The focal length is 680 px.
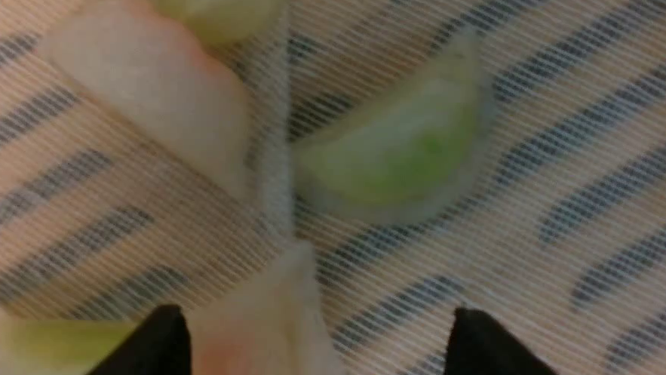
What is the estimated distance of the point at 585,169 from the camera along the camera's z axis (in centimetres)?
13.7

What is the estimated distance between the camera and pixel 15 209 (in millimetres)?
131

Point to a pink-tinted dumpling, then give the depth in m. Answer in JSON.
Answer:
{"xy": [257, 361], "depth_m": 0.131}

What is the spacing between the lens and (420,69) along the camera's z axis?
136 mm

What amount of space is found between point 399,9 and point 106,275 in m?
0.08

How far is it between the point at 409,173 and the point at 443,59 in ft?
0.08

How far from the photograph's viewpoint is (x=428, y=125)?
135 mm

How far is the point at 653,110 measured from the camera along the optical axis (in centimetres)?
13.8

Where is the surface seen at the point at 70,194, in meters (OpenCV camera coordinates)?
(-0.051, 0.001, 0.131)

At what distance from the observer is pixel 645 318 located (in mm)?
137

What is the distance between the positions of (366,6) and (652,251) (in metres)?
0.07

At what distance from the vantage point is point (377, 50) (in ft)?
0.45

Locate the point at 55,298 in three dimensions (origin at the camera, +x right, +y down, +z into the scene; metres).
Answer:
(-0.054, 0.022, 0.131)

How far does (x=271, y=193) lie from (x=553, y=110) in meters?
0.06

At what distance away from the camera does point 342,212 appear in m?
0.13
